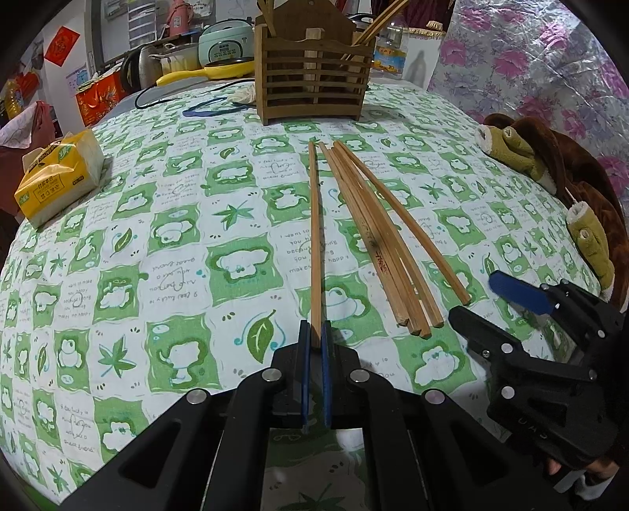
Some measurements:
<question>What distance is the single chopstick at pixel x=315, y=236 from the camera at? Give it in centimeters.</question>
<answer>16.2 centimeters</answer>
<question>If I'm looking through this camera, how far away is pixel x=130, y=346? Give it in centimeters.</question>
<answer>10.6 centimeters</answer>
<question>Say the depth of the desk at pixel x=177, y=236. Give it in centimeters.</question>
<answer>15.3 centimeters</answer>
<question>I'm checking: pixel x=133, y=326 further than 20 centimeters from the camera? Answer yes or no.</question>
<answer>no</answer>
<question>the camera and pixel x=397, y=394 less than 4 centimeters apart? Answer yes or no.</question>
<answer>no</answer>
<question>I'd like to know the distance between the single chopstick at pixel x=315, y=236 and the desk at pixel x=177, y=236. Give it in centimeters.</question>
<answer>10.0 centimeters</answer>
